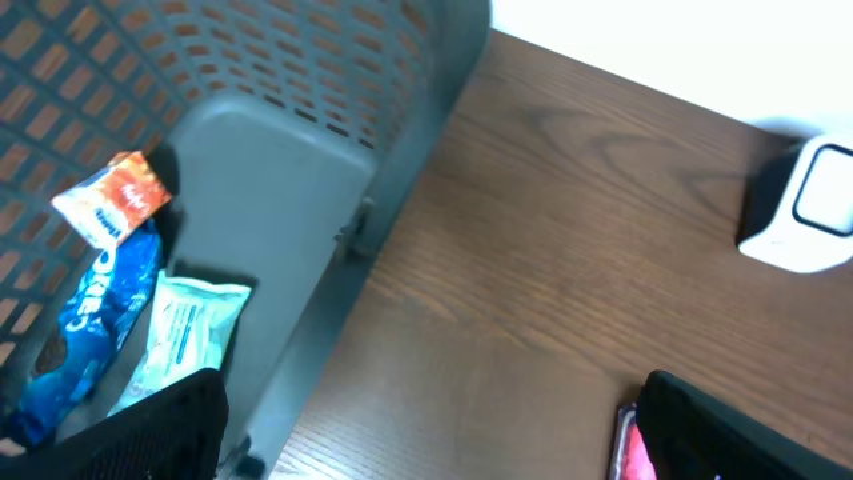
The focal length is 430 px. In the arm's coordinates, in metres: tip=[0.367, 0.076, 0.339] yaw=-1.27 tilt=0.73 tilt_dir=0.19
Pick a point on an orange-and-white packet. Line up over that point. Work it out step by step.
Orange-and-white packet: pixel (111, 202)
Going straight down, the gripper lands at: (392, 367)
Offset right in the picture: about -0.236 m
Offset up in the picture: about 0.129 m
Picture right, in the arm's axes = (cos(yaw), sin(yaw)) = (cos(-1.27), sin(-1.27)) = (0.296, -0.955)
Picture up, in the arm's axes = (-sin(yaw), cos(yaw)) = (0.955, 0.296)
Move = offset right * picture right + offset up * picture up = -0.236 * (0.296, -0.955) + 0.129 * (0.955, 0.296) = (0.053, 0.264) m
Target = tip + move = (0.367, 0.076) + (0.053, 0.264) = (0.420, 0.340) m
Distance to move = sqrt(0.053^2 + 0.264^2) = 0.269 m
Already lined up (within 0.02 m)? 0.269 >= 0.02, so no
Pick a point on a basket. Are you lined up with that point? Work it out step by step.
Basket: pixel (283, 98)
Going straight down, the gripper lands at: (392, 367)
Offset right in the picture: about -0.115 m
Offset up in the picture: about 0.248 m
Picture right, in the arm's axes = (cos(yaw), sin(yaw)) = (cos(-1.27), sin(-1.27)) = (0.296, -0.955)
Picture up, in the arm's axes = (-sin(yaw), cos(yaw)) = (0.955, 0.296)
Move = offset right * picture right + offset up * picture up = -0.115 * (0.296, -0.955) + 0.248 * (0.955, 0.296) = (0.203, 0.183) m
Target = tip + move = (0.367, 0.076) + (0.203, 0.183) = (0.570, 0.259) m
Distance to move = sqrt(0.203^2 + 0.183^2) = 0.273 m
Lined up (within 0.02 m)? 0.273 >= 0.02, so no
